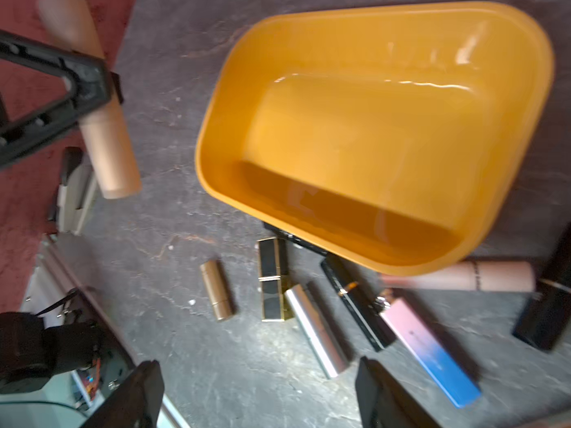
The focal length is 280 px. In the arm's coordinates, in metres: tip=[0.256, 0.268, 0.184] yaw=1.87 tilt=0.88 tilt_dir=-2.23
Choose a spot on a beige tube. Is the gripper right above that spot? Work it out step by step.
Beige tube: pixel (63, 11)
Where the gripper would land: (365, 328)
Gap right in the image ≈ -0.063 m
Gap up in the image ≈ 0.134 m
Image right, in the arm's axes = (cos(yaw), sin(yaw)) = (cos(1.87), sin(1.87)) = (-0.295, 0.956)
Image up, in the arm's axes = (-sin(yaw), cos(yaw)) = (-0.956, -0.295)
Move = gap right · image right + gap up · image up = -0.063 · (-0.295, 0.956) + 0.134 · (-0.956, -0.295) = (-0.110, -0.100) m
Target = tip + move = (0.256, 0.268) + (-0.110, -0.100) = (0.146, 0.168) m
Distance to move = √((-0.110)² + (-0.100)²) = 0.149 m
Lined up (within 0.02 m)? 0.149 ≥ 0.02, so no
